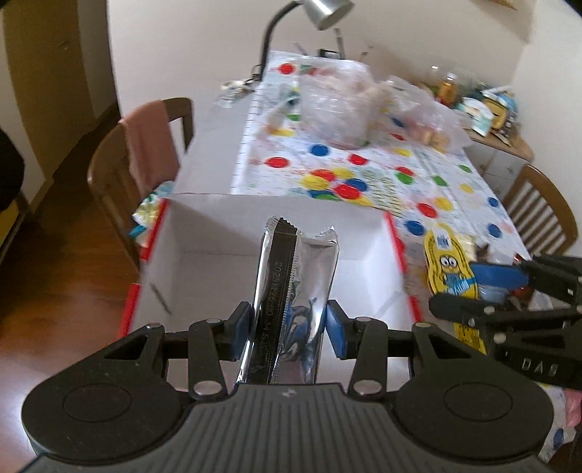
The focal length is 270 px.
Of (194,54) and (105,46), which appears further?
(105,46)

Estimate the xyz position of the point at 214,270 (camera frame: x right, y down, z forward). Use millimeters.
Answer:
(-98, 38, 350)

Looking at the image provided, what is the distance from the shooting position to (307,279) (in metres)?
0.13

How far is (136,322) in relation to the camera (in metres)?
0.20

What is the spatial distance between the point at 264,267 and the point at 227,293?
21.8 cm

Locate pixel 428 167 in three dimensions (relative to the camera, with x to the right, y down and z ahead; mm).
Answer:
(344, -185, 590)

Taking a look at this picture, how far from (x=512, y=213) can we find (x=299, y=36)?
1.18 meters

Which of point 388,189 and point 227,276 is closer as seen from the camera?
point 227,276

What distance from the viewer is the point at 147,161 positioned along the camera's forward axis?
64.1 cm

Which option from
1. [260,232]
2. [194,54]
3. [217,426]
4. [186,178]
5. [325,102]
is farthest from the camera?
[194,54]

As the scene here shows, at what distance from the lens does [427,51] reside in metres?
0.78

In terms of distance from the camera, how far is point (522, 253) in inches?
17.66

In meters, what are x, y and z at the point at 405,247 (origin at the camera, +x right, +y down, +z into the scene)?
(0.191, 0.009, 0.416)

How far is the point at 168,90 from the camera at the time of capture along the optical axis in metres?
0.86

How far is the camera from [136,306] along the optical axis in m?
0.21

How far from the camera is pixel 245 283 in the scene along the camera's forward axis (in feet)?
1.13

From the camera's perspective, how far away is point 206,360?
0.232ft

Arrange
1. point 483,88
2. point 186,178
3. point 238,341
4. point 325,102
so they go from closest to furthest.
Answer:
1. point 238,341
2. point 186,178
3. point 325,102
4. point 483,88

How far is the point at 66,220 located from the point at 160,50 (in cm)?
117.1

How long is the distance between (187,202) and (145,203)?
456 mm

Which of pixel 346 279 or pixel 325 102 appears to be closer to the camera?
pixel 346 279

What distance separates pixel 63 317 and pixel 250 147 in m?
1.17

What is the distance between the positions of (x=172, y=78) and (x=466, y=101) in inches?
44.82
